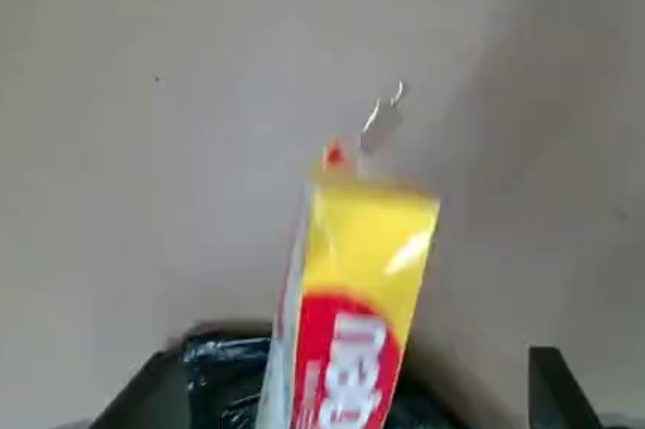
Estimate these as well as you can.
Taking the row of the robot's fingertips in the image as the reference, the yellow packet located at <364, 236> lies above it.
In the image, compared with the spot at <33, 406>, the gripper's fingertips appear higher.
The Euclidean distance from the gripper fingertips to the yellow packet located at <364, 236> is 1.6 inches.
